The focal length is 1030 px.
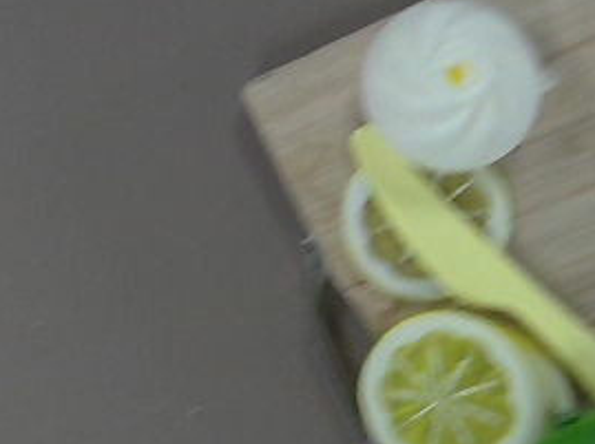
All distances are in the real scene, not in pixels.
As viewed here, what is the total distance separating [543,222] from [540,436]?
0.070 metres

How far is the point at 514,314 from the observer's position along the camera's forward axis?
1.119 ft

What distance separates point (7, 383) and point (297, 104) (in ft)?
0.504

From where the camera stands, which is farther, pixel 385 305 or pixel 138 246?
pixel 138 246

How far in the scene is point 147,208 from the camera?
1.248ft

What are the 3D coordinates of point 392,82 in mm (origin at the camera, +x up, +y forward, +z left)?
(43, 318, -29)

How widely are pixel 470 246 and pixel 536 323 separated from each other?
33 millimetres

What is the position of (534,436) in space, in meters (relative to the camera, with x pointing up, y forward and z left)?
(-0.067, 0.331, -0.073)

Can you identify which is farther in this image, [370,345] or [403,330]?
[370,345]

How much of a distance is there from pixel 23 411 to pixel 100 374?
3.4 centimetres

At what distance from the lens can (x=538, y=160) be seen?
0.351 metres

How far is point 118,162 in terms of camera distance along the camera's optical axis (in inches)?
14.94

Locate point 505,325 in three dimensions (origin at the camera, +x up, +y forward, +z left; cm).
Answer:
(-3.4, 34.3, -6.7)

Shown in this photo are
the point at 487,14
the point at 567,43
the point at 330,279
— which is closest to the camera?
the point at 487,14

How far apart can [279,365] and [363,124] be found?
0.098 meters

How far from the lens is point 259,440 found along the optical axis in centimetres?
38.5

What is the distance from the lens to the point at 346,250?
355 millimetres

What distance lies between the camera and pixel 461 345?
1.098 ft

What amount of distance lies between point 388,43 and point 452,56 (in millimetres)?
21

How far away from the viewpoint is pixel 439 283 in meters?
0.345

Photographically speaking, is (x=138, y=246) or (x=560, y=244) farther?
(x=138, y=246)

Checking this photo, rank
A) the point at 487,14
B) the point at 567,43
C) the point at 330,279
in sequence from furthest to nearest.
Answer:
1. the point at 330,279
2. the point at 567,43
3. the point at 487,14

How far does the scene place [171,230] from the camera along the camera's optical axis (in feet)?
1.249
